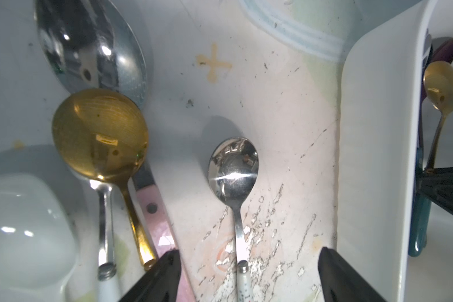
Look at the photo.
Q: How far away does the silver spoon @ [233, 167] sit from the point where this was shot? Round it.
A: 12 centimetres.
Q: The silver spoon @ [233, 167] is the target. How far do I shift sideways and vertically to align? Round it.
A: Left by 1 centimetre / up by 2 centimetres.
